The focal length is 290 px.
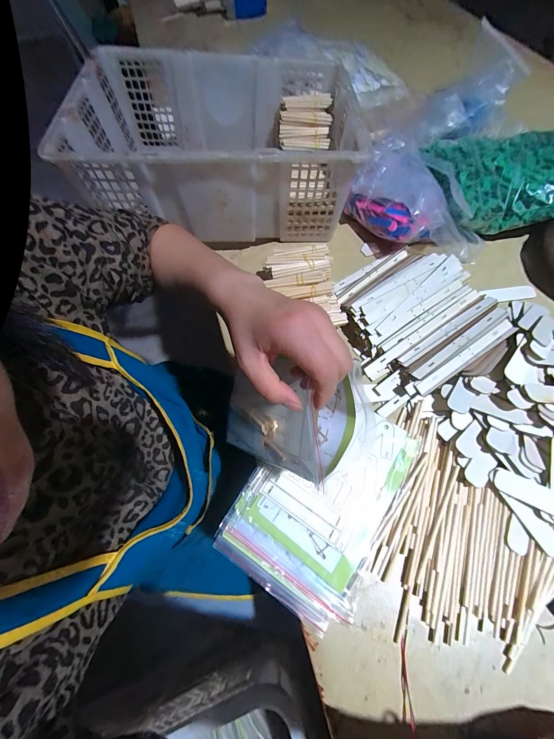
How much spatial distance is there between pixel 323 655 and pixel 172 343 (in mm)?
601

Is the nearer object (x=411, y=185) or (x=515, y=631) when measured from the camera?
(x=515, y=631)

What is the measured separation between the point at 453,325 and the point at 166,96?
0.730m

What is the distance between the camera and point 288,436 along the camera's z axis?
0.342 m

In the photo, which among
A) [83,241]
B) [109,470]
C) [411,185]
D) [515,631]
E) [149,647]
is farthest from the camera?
[149,647]

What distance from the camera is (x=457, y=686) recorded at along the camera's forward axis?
305 millimetres

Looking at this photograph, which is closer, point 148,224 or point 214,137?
point 148,224

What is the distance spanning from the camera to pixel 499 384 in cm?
41.0

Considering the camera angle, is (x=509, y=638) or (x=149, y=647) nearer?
(x=509, y=638)

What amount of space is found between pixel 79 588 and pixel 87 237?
0.289 metres

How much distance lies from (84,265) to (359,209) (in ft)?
1.664

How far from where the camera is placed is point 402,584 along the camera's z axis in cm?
34.2

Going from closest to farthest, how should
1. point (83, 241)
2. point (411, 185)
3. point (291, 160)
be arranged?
1. point (83, 241)
2. point (291, 160)
3. point (411, 185)

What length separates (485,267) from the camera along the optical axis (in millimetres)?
548

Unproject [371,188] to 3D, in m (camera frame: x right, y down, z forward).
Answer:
(0.179, -0.341, 0.538)

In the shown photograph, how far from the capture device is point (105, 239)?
0.935ft

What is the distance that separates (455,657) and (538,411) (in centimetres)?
31.5

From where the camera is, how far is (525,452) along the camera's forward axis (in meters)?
0.376

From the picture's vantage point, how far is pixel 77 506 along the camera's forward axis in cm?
20.3

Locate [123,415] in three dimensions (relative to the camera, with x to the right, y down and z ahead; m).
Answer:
(-0.150, 0.045, 0.279)

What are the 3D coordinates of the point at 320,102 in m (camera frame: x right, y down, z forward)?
(0.089, -0.541, 0.580)

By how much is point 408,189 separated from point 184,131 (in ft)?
1.701

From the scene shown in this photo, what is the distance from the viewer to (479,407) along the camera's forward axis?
40.4cm
